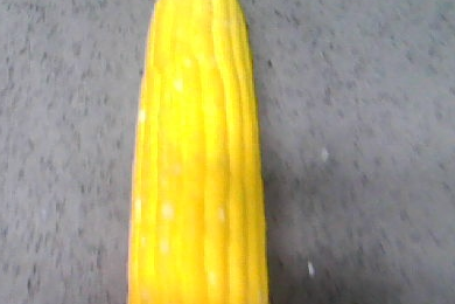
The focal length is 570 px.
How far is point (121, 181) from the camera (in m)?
0.249
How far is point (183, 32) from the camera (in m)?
0.225
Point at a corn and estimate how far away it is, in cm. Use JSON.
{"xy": [197, 230], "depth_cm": 19.8}
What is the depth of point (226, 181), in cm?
20.4
